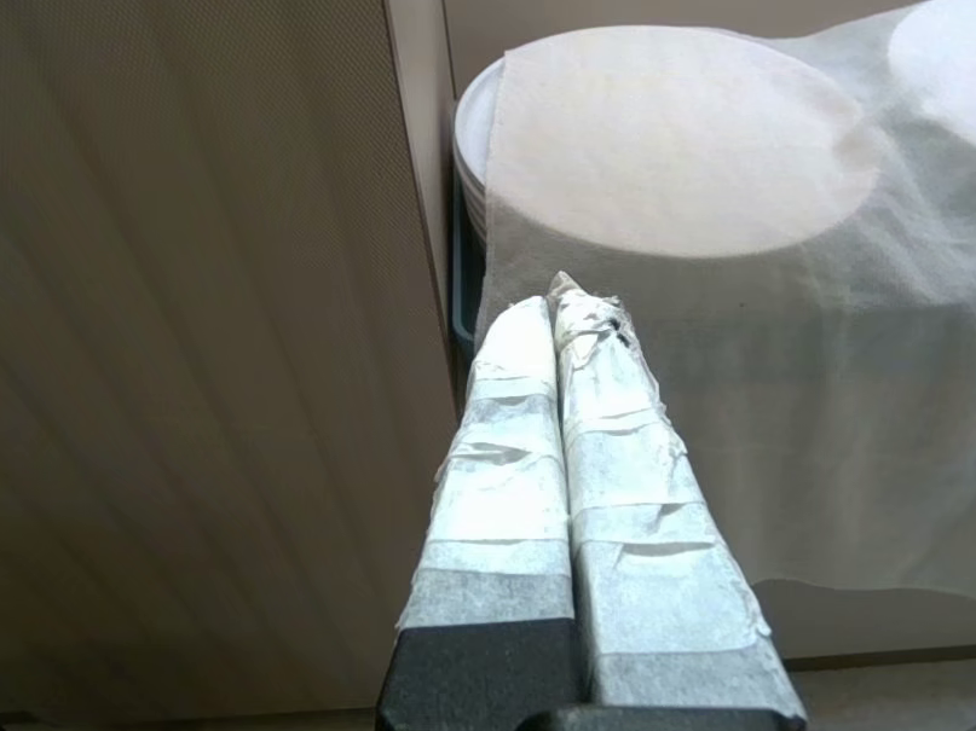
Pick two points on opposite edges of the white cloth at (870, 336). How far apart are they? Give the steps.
Actual span ≈ 39.7 cm
Opposite edges: (870, 18), (870, 587)
Apparent span = 587 − 18 = 569 px
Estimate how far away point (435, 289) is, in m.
0.34
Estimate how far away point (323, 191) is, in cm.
29.9
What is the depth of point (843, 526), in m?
0.49
